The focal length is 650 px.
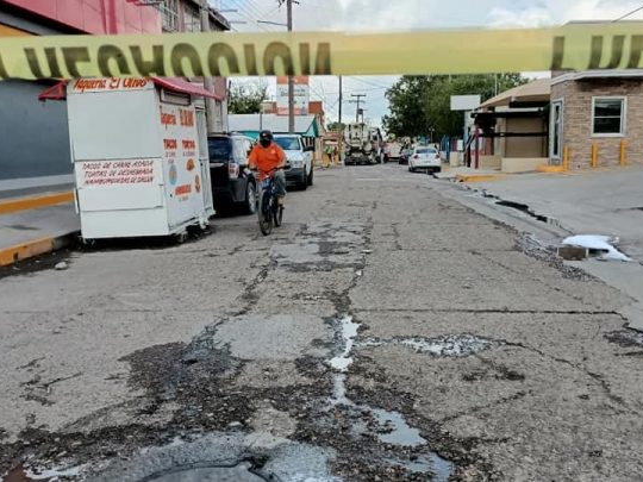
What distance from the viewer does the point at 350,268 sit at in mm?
8290

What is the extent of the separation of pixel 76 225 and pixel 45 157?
4804 mm

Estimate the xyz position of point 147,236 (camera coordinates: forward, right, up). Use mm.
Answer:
(10550, -2761, 75)

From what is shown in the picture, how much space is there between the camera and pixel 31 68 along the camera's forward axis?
5.00 m

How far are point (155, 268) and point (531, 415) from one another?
6045 millimetres

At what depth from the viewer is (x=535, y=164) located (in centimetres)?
2830

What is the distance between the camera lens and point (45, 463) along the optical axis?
3.39 meters

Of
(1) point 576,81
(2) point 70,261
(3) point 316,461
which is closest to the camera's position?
(3) point 316,461

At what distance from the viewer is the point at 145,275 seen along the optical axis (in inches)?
324

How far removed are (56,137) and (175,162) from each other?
706 cm

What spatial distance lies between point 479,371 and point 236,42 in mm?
2946

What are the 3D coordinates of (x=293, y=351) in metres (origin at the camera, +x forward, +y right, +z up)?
(5.00, -0.21, -0.85)

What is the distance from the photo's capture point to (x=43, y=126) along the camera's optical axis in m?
15.9

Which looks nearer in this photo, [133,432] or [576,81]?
[133,432]

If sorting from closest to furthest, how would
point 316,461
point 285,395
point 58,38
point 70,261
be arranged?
point 316,461, point 285,395, point 58,38, point 70,261

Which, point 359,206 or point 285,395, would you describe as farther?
point 359,206

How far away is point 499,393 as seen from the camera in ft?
13.4

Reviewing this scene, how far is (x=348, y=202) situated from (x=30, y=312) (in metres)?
11.1

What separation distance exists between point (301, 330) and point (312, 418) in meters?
1.81

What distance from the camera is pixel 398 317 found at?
5932 millimetres

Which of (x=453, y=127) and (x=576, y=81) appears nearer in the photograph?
(x=576, y=81)

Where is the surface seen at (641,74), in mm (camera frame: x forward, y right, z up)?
(23279, 11748, 6133)

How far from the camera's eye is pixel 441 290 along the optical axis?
6.94 metres
